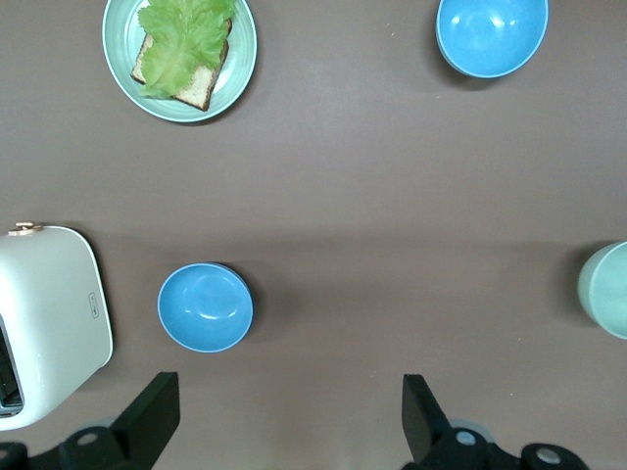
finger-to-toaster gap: 0.44 m
